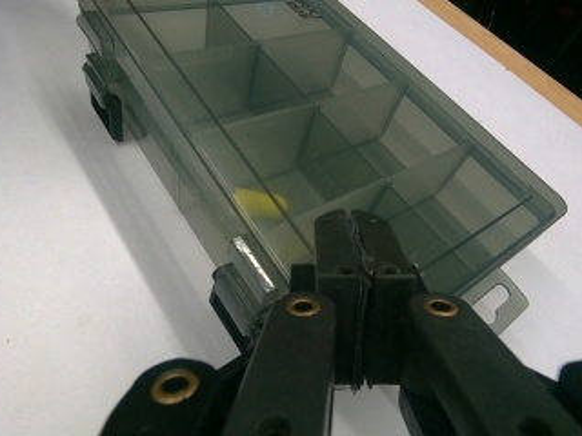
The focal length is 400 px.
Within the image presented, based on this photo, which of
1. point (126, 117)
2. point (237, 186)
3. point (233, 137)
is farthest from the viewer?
point (126, 117)

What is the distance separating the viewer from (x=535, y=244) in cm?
21.0

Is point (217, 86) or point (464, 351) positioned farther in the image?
point (217, 86)

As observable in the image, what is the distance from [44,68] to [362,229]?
0.20 meters

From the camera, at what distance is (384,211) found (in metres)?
0.15

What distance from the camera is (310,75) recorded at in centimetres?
22.8

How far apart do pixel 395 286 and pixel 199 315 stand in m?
0.09

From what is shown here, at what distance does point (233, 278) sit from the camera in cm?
12.4

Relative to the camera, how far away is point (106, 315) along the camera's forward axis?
14.2 centimetres

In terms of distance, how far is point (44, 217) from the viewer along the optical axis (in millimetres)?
160

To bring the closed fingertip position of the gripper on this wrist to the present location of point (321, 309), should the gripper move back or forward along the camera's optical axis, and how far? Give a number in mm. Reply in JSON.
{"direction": "back", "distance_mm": 40}

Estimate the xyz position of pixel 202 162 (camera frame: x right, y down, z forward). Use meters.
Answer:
(-0.030, -0.019, 0.137)

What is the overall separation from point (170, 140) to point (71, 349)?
0.08 m

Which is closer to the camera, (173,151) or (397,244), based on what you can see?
(397,244)

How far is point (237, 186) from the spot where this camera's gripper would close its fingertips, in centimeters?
4.4

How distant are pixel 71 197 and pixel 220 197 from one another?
0.08 meters

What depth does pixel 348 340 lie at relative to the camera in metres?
0.08

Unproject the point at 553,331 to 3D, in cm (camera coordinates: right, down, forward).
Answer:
(12.4, 5.3, 17.7)

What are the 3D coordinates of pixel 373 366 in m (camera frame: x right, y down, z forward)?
(0.017, 0.031, 0.081)

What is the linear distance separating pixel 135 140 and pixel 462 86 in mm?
241

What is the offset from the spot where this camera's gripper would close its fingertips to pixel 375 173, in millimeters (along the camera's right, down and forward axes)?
(18, -26, 45)

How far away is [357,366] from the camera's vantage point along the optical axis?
3.23 inches

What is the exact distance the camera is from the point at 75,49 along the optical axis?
0.741ft

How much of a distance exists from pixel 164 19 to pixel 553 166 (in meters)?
0.26

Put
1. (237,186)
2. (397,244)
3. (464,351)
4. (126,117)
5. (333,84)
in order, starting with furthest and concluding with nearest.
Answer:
(333,84) > (126,117) > (237,186) > (397,244) > (464,351)

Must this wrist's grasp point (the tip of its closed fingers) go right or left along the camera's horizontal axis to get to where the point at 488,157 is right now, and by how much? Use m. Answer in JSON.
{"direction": "right", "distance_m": 0.077}

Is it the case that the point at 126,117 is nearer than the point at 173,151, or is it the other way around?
the point at 173,151
